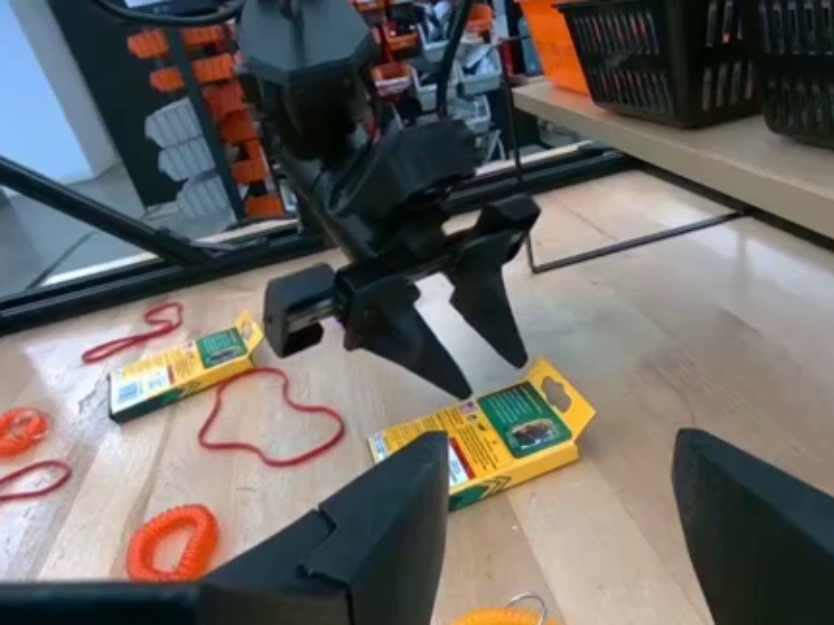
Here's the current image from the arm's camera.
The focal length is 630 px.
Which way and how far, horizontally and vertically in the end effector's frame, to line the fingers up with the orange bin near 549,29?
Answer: Right 2 cm; up 11 cm.
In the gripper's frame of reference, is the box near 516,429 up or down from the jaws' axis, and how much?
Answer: Down 10 cm.
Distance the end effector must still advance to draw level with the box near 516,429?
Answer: Approximately 20 cm.
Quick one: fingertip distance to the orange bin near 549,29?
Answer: Approximately 35 cm.
